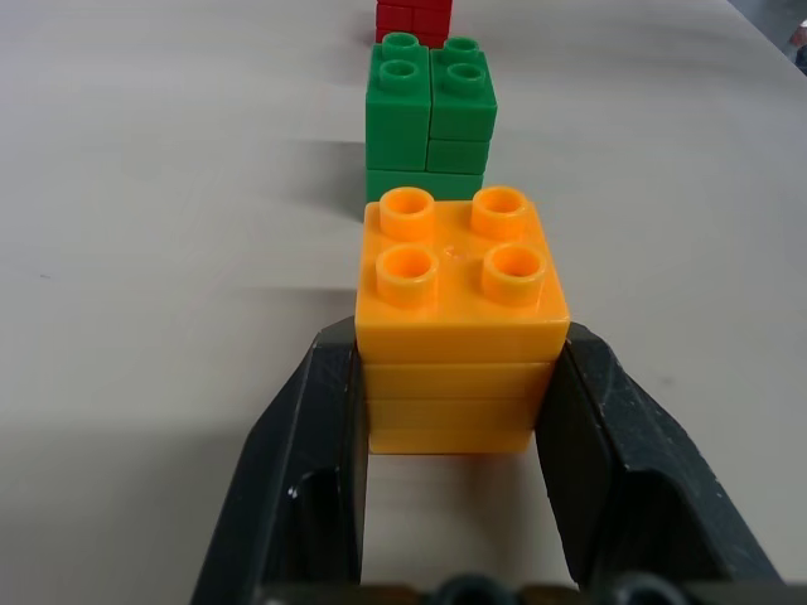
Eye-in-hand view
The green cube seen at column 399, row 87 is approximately 1.5 cm in width.
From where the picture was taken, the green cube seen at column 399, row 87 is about 11.7 cm away.
